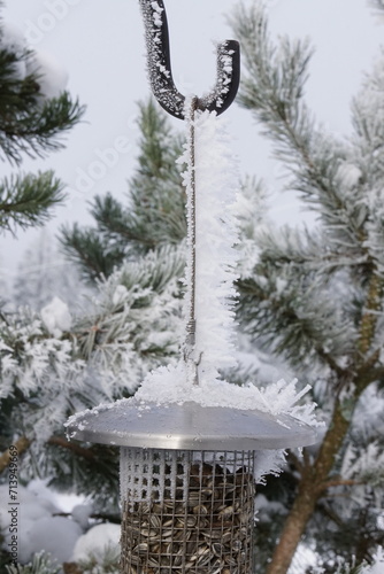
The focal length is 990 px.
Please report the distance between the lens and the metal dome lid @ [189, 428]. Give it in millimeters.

approximately 624 mm

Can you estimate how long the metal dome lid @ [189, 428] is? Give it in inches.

approximately 6 in

